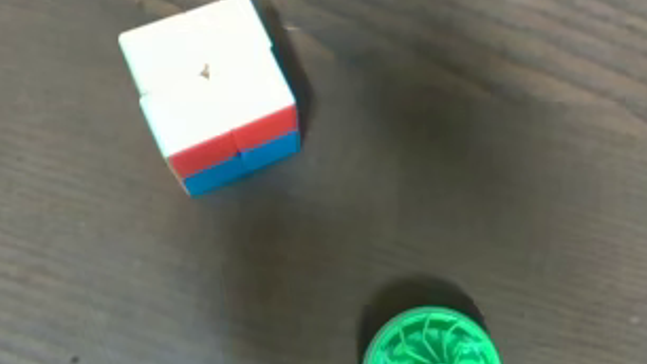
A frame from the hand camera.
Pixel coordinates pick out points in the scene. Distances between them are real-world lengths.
Straight-line distance, the spot at pixel (108, 191) to the spot at pixel (187, 187): 0.037 meters.
The depth of the spot at pixel (220, 106) is 0.240 meters.
Looking through the camera, the spot at pixel (305, 132) is about 0.295 meters away.
The camera sees the spot at pixel (26, 252) at a depth of 0.274 meters.
